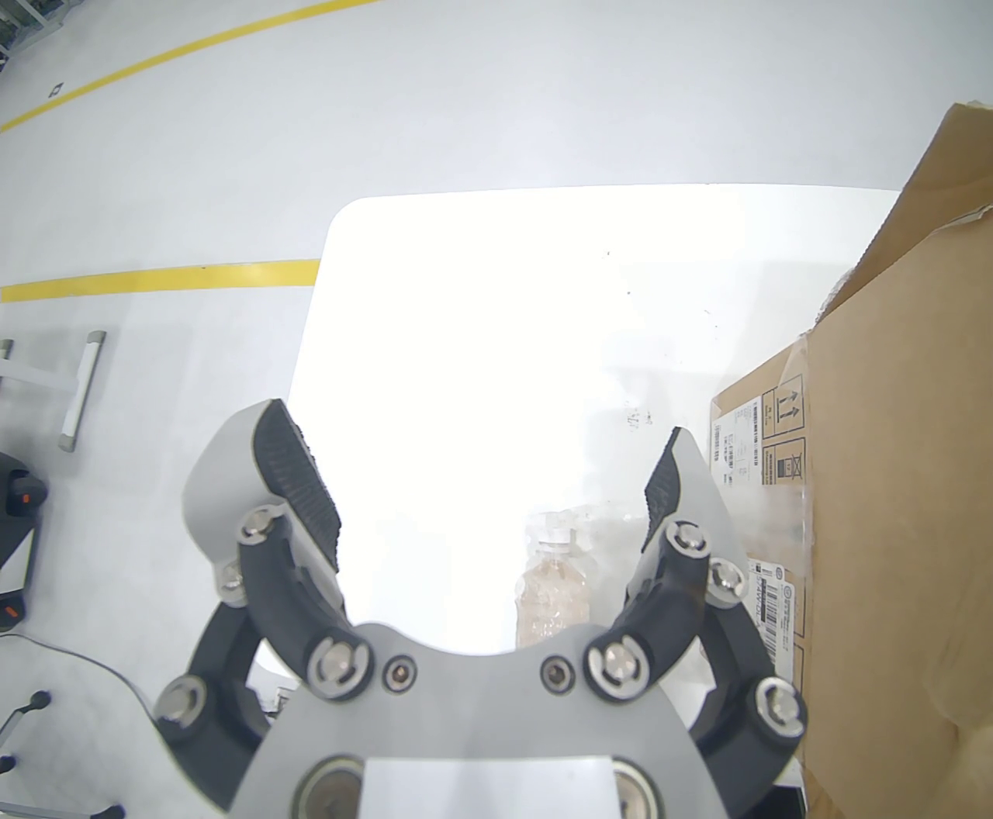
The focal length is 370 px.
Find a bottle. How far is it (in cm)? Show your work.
Pixel: (553, 592)
Edges: (518, 587), (588, 588)
Size in pixels = sqrt((588 - 518)^2 + (588 - 587)^2) = 70 px
Real size ≈ 6.2 cm
Distance = focal length * real size / size in pixels = 370 * 6.2 / 70 = 32.8 cm
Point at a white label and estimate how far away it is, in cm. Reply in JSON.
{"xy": [735, 444], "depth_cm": 28.0}
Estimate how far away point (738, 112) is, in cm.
113.3
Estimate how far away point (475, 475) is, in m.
0.39
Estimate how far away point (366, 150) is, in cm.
136.4
